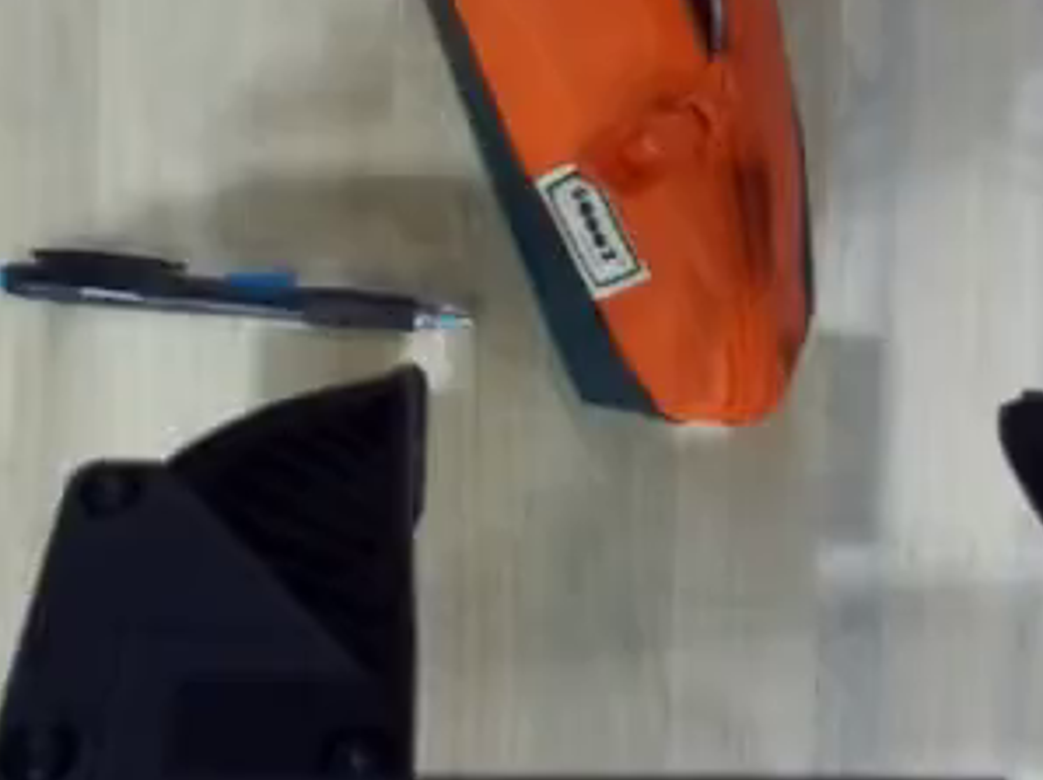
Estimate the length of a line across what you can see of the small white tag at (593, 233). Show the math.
Actual span ≈ 3.6 cm
Endpoints: (560, 170), (622, 288)
Span in pixels = sqrt((622 - 560)^2 + (288 - 170)^2) = 133 px
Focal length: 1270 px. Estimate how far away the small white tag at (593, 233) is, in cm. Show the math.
Distance from the camera = focal length * actual span / span in pixels = 1270 * 3.6 / 133 = 34.4 cm
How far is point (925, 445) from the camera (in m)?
0.393
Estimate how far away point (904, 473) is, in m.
0.393
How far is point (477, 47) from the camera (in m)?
0.354
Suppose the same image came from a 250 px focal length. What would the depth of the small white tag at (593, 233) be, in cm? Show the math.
Distance from the camera = focal length * actual span / span in pixels = 250 * 3.6 / 133 = 6.8 cm
